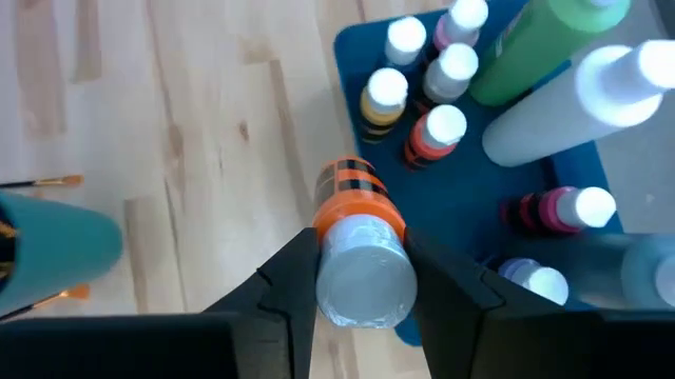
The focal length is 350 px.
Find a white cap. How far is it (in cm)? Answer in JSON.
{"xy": [406, 32], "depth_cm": 23.8}
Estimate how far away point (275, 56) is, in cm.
34.5
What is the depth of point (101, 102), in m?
0.340
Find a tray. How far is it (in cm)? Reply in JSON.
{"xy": [448, 196], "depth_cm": 32.6}
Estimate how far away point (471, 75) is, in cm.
23.5
